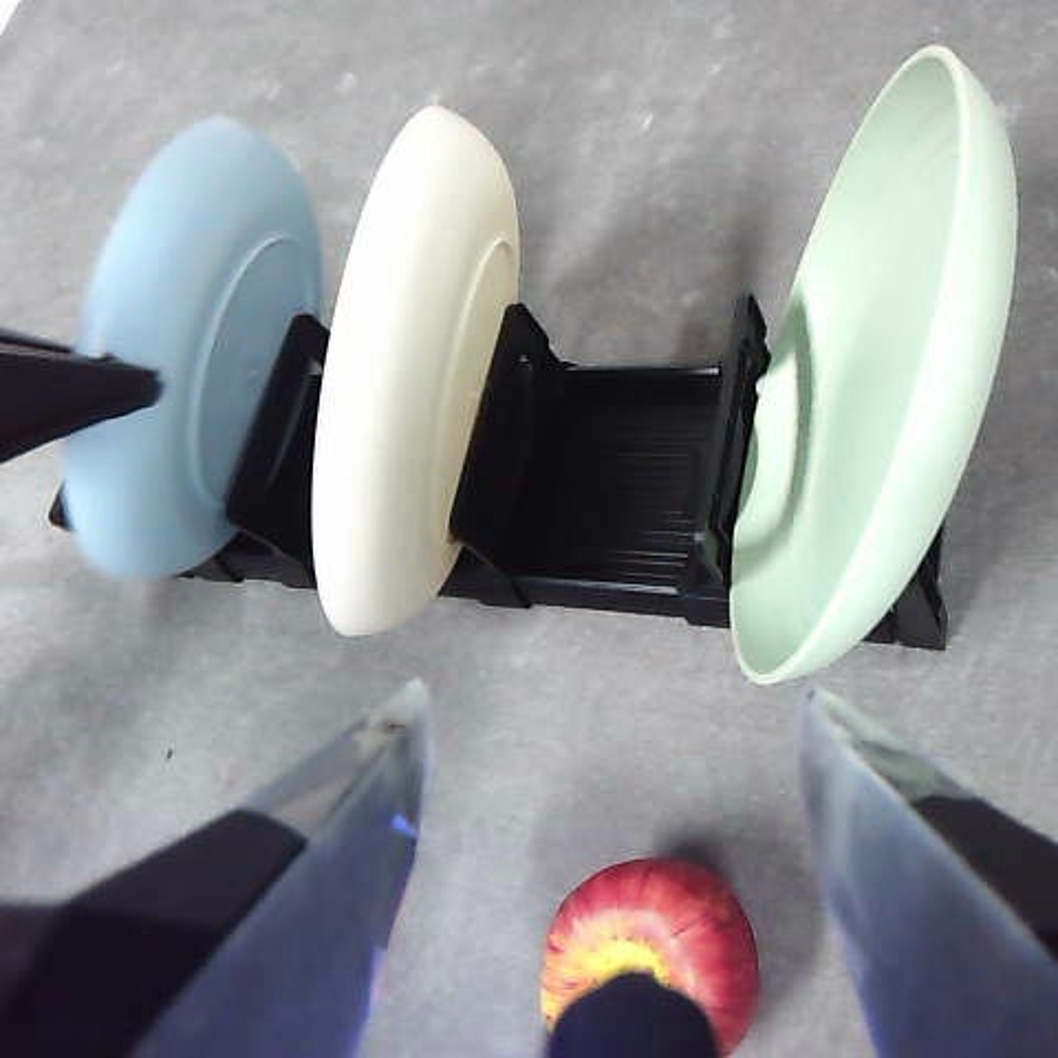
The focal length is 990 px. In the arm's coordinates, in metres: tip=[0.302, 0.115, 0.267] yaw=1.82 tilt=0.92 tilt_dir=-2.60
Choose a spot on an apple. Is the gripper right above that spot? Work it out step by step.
Apple: at (651, 937)
Spot straight below the gripper: (871, 932)
Gap right in the picture ≈ -0.060 m
Gap up in the picture ≈ -0.006 m
Picture right, in the arm's axes = (cos(yaw), sin(yaw)) = (cos(1.82), sin(1.82)) = (-0.247, 0.969)
Picture up, in the arm's axes = (-sin(yaw), cos(yaw)) = (-0.969, -0.247)
Move = gap right × picture right + gap up × picture up = -0.060 × (-0.247, 0.969) + (-0.006) × (-0.969, -0.247) = (0.021, -0.057) m
Target = tip + move = (0.302, 0.115) + (0.021, -0.057) = (0.323, 0.058) m
Distance to move = √(0.021² + (-0.057)²) = 0.061 m
Lined up (within 0.02 m)? 0.061 ≥ 0.02, so no
